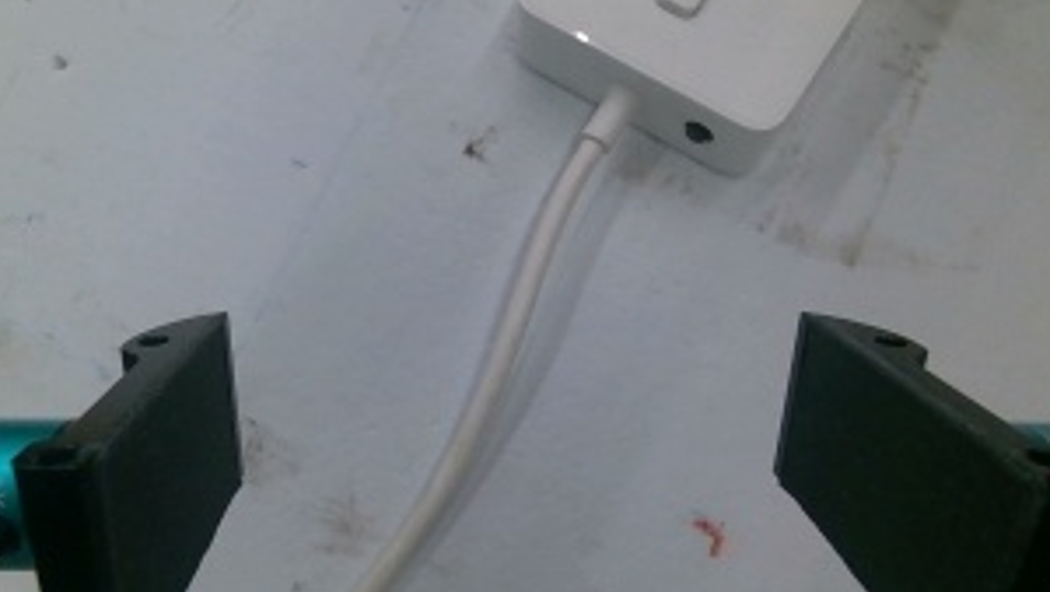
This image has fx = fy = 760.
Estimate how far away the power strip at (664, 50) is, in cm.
21.5
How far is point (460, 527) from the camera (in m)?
0.224
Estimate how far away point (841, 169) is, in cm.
22.9
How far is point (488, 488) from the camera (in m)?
0.225
